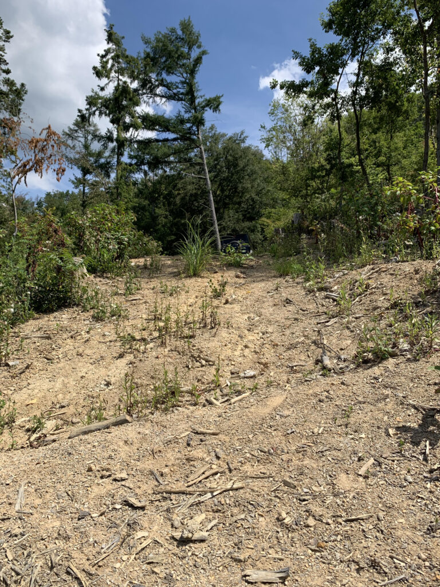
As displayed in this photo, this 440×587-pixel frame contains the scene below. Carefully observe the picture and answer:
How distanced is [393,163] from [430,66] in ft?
24.5

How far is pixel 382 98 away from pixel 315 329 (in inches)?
322

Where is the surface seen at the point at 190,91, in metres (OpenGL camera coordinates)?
(-0.78, 5.33, -9.91)

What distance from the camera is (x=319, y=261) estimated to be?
6.71m

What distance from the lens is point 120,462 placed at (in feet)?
7.62

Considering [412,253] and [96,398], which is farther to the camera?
[412,253]

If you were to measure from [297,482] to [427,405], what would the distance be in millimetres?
1002

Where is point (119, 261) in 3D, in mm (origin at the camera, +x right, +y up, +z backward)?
(-1837, 591, -6852)

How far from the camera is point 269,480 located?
2037 mm

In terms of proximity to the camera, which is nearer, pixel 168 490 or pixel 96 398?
pixel 168 490

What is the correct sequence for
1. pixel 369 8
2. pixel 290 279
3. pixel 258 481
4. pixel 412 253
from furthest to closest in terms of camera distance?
pixel 369 8
pixel 290 279
pixel 412 253
pixel 258 481

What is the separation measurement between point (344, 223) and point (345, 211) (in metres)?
0.48

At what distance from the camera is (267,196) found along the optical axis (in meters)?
20.5

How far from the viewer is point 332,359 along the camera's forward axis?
3.32 m

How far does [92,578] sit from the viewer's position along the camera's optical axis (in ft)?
5.28

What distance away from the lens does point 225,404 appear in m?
2.94

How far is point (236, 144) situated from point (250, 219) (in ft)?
12.9

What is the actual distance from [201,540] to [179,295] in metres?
3.93

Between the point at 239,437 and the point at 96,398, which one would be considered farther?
the point at 96,398

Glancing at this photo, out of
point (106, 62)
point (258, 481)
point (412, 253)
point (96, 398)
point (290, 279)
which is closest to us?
point (258, 481)

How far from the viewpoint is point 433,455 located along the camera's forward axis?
198 centimetres

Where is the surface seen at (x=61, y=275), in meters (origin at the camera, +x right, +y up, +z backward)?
(-2.17, 0.25, -5.14)

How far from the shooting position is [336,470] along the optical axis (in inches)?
79.3
